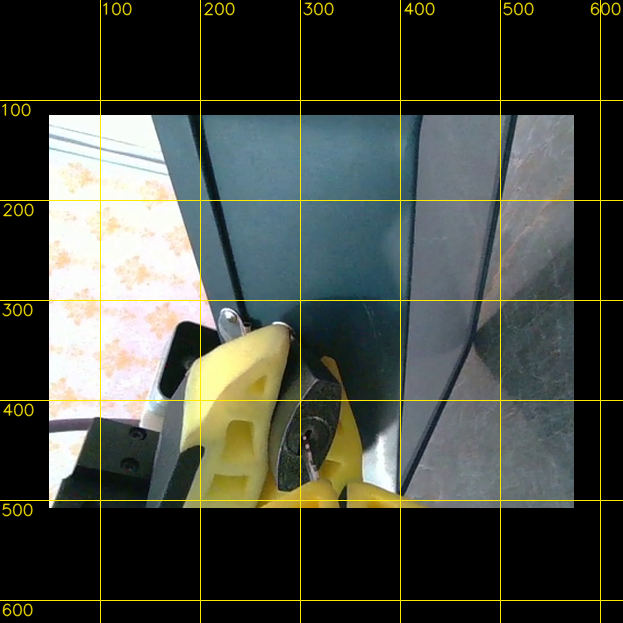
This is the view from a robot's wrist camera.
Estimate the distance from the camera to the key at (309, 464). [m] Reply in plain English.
Approximately 0.113 meters.
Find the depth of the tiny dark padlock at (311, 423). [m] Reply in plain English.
Approximately 0.113 meters.
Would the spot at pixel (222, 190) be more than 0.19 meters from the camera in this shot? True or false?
False.
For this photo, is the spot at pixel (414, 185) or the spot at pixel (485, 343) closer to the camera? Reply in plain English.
Closer: the spot at pixel (414, 185)
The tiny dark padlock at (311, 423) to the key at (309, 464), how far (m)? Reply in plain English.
About 0.011 meters apart.
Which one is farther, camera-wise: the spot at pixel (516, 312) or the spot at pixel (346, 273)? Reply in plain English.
The more distant is the spot at pixel (516, 312).
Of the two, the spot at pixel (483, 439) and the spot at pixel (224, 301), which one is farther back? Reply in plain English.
I'd go with the spot at pixel (483, 439).
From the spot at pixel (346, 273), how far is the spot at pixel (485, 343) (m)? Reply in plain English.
Somewhere around 0.165 meters.
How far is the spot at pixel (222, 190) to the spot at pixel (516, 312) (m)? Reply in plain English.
It's about 0.168 meters.
